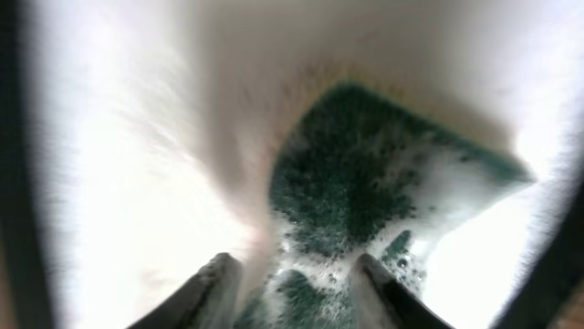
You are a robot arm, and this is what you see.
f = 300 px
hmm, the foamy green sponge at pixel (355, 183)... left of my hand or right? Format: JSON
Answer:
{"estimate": "right"}
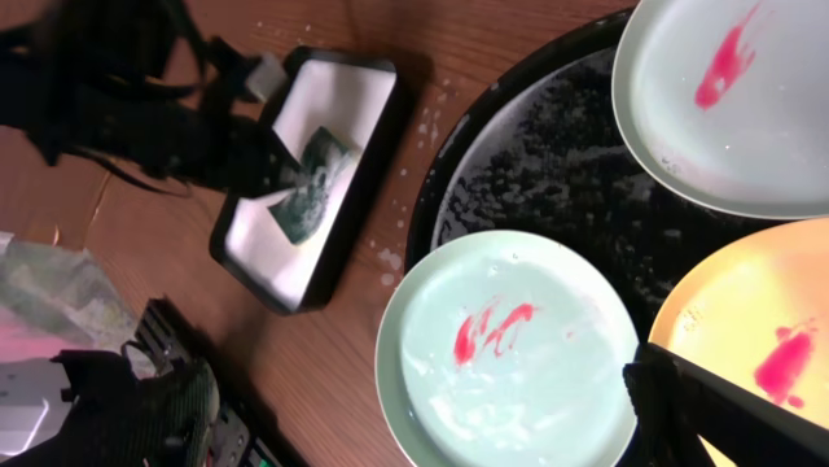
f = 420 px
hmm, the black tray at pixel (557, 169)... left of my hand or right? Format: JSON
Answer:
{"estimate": "right"}
